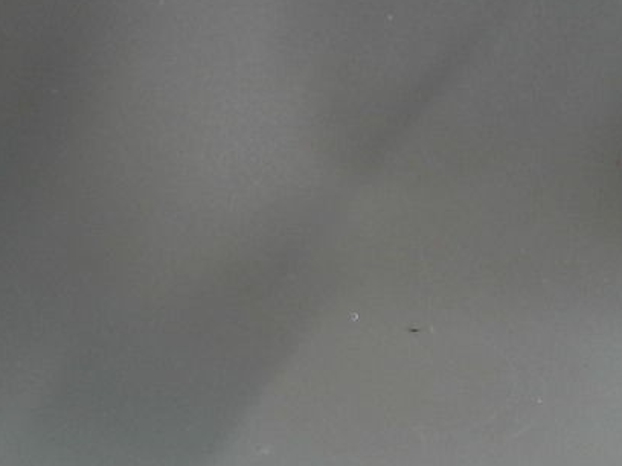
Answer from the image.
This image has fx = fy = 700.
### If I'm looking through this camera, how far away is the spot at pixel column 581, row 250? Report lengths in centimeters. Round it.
24 centimeters or so.

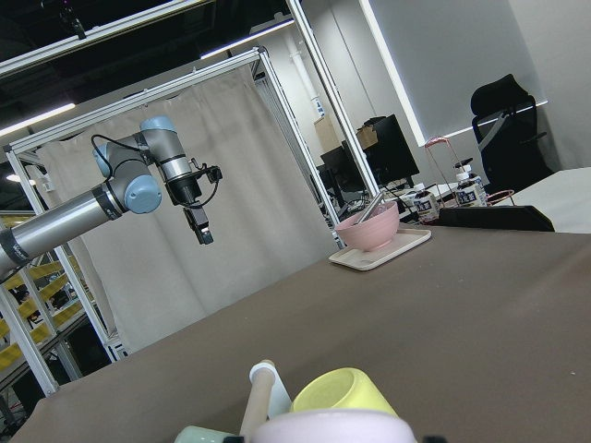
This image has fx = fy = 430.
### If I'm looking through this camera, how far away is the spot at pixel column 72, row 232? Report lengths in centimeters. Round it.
90 centimeters or so.

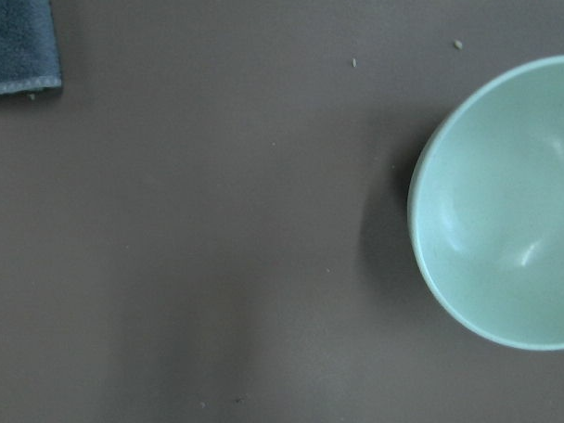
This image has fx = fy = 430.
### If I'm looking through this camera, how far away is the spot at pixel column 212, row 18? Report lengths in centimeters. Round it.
23 centimeters or so.

